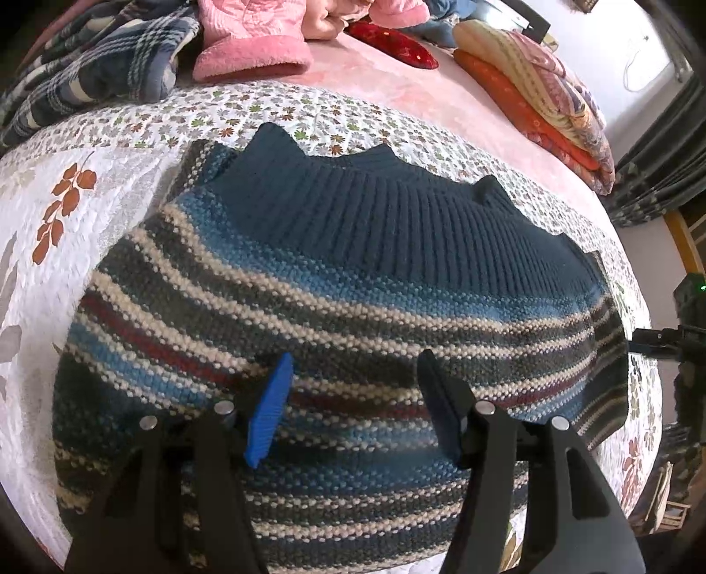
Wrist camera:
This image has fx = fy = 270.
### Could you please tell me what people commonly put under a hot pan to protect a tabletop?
A trivet or heatproof mat.

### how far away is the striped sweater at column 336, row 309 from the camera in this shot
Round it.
Maybe 5 inches.

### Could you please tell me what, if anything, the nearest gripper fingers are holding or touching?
The fingers are open over the knitted garment and don't appear to be holding anything, though I can't tell whether they are touching it.

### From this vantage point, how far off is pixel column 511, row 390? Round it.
Somewhere near 5 inches.

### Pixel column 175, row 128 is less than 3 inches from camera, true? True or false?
False

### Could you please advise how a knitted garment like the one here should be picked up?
Gently, without snagging or stretching the knit.

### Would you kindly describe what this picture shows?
A striped knitted sweater lies on a bed with patterned covers, with robot grippers in front of it and folded blankets and other fabric items behind.

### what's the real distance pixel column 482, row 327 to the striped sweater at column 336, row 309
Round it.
The distance is about 3 inches.

